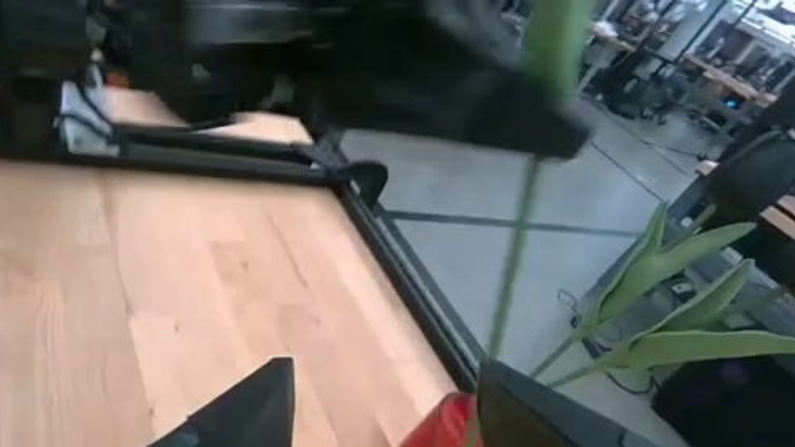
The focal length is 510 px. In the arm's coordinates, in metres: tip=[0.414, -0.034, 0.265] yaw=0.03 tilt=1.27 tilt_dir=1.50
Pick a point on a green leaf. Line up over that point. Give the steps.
Green leaf: at (624, 298)
Spot straight below the gripper: below the picture
Offset right in the picture: about 0.195 m
Offset up in the picture: about 0.171 m
Picture right, in the arm's axes = (cos(yaw), sin(yaw)) = (cos(0.03), sin(0.03)) = (1.000, 0.030)
Picture up, in the arm's axes = (-sin(yaw), cos(yaw)) = (-0.030, 1.000)
Move = offset right * picture right + offset up * picture up = 0.195 * (1.000, 0.030) + 0.171 * (-0.030, 1.000) = (0.190, 0.177) m
New position = tip + move = (0.414, -0.034) + (0.190, 0.177) = (0.604, 0.143) m
Distance to move = sqrt(0.190^2 + 0.177^2) = 0.260 m
Already lined up (within 0.02 m)? 0.260 >= 0.02, so no
